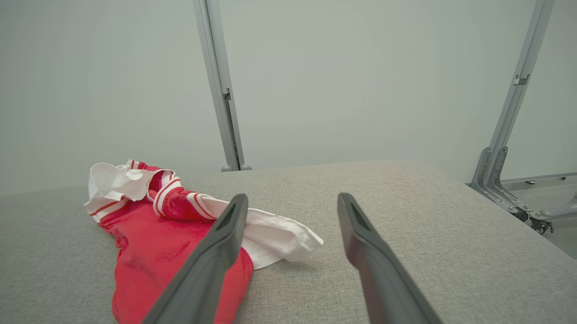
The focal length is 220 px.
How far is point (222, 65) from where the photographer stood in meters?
0.68

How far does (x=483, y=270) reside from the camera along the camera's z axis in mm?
229

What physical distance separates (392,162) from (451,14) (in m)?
0.55

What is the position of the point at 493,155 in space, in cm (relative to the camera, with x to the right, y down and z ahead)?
(82.5, -10.4, 86.3)

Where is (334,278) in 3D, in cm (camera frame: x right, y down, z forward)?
(4.7, 9.9, 22.5)

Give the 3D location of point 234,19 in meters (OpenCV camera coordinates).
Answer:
(-0.152, -0.459, 0.620)

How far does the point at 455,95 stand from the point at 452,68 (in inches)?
3.79

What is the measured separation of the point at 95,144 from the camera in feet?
2.51

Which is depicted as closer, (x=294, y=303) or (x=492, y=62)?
(x=294, y=303)

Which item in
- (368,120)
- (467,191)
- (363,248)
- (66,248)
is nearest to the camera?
(363,248)

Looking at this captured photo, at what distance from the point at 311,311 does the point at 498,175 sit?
1127 mm

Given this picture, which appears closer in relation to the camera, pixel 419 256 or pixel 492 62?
pixel 419 256

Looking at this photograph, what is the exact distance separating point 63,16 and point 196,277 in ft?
3.11

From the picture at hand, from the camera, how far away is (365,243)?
7.8 cm

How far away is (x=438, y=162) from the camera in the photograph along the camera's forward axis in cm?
87.4

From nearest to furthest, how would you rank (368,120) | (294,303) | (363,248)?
1. (363,248)
2. (294,303)
3. (368,120)

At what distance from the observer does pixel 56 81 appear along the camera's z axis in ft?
2.18

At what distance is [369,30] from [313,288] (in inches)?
29.03

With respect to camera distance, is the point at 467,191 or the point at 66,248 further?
the point at 467,191

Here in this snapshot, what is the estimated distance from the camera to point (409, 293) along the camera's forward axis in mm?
61

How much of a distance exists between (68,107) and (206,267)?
98.2cm

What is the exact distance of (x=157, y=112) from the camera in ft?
2.40

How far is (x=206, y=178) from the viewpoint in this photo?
45.1cm
